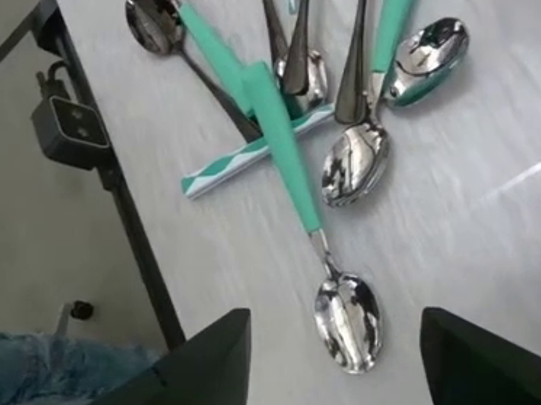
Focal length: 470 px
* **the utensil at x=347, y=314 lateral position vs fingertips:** Right: 0.9 inches
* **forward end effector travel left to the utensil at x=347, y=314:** 5.5 inches
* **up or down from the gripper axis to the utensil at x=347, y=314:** Down
